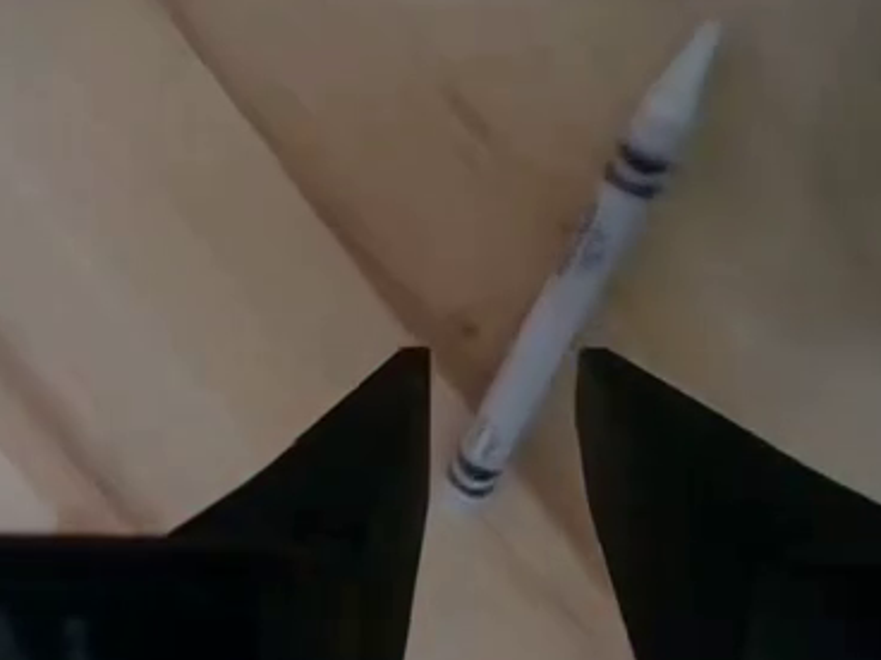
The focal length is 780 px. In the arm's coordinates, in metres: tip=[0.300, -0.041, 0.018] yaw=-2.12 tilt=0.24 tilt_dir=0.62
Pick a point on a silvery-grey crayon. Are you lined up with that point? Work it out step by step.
Silvery-grey crayon: pixel (580, 271)
Spot straight below the gripper: (530, 336)
Error right in the picture ≈ 0.008 m
Error up in the picture ≈ 0.012 m
Picture right, in the arm's axes = (cos(yaw), sin(yaw)) = (cos(-2.12), sin(-2.12)) = (-0.522, -0.853)
Picture up, in the arm's axes = (-sin(yaw), cos(yaw)) = (0.853, -0.522)
Move = error right * picture right + error up * picture up = 0.008 * (-0.522, -0.853) + 0.012 * (0.853, -0.522) = (0.006, -0.013) m
Target = tip + move = (0.300, -0.041) + (0.006, -0.013) = (0.306, -0.054) m
Distance to move = sqrt(0.006^2 + (-0.013)^2) = 0.014 m
Lined up (within 0.02 m)? 0.014 < 0.02, so yes
